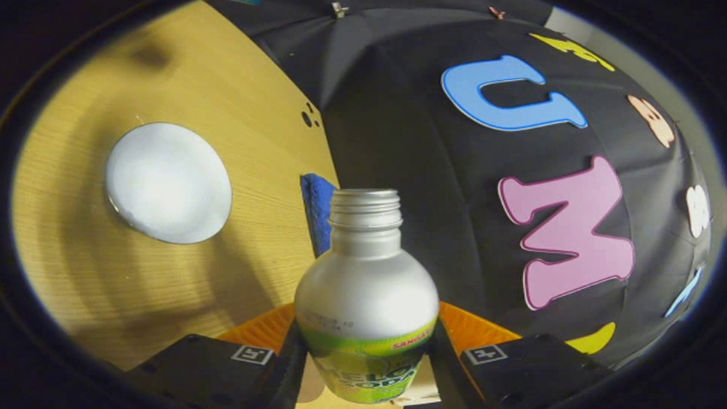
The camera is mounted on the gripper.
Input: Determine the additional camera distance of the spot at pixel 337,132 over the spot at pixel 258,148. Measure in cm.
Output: 32.8
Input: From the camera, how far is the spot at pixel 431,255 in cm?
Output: 45.1
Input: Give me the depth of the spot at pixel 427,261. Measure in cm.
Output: 45.4
